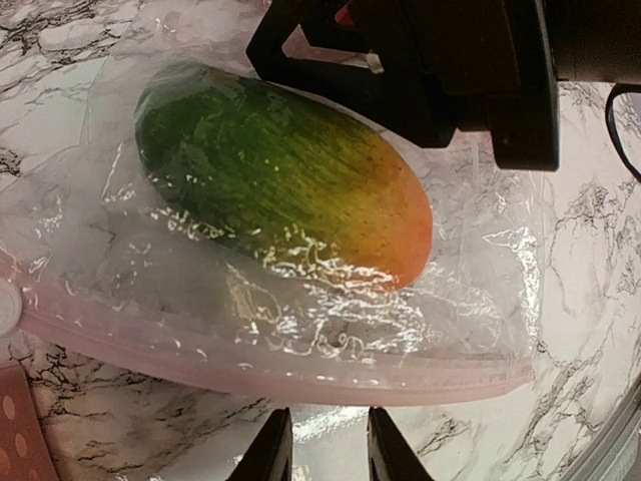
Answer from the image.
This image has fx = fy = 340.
Operator: How far is the spot at column 267, row 138 from where the picture was taken, in cm? No need to be exact.
Robot: From where the picture was taken, the spot at column 267, row 138 is about 10 cm away.
Operator: Tell me the distance from the camera to the spot at column 300, row 100. Give it in cm. No need to be exact.
Robot: Seen from the camera, the spot at column 300, row 100 lies at a depth of 11 cm.
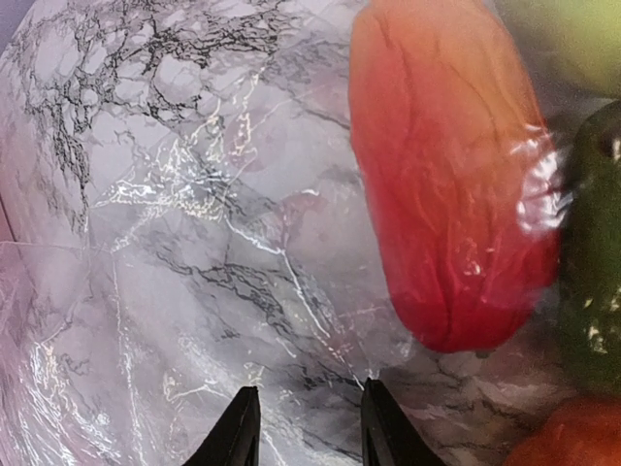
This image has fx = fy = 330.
Operator: How far is the spot at column 494, row 17 from where the picture was taken, in cm? No need to be exact.
Robot: From where the picture was taken, the spot at column 494, row 17 is about 6 cm away.
Operator: Tell me the distance from the camera to the spot at column 105, row 18. Give it in cm. No need to be exact.
Robot: Seen from the camera, the spot at column 105, row 18 lies at a depth of 18 cm.
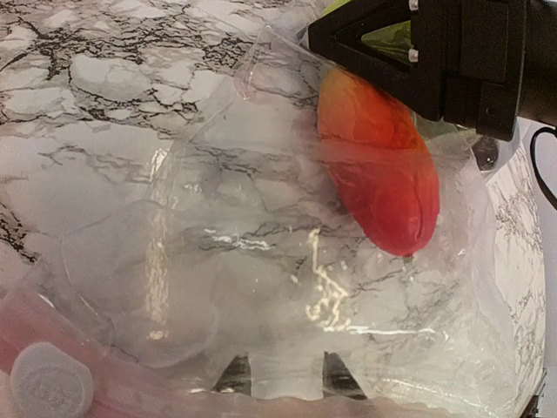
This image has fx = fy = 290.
Operator: How far is the spot at column 285, row 339 from where the picture was taken, in cm? No need to be exact.
Robot: From where the picture was taken, the spot at column 285, row 339 is about 12 cm away.
Operator: Tell me the distance from the camera to the spot at column 308, row 121. Give it in cm. No need to be exact.
Robot: Seen from the camera, the spot at column 308, row 121 lies at a depth of 16 cm.
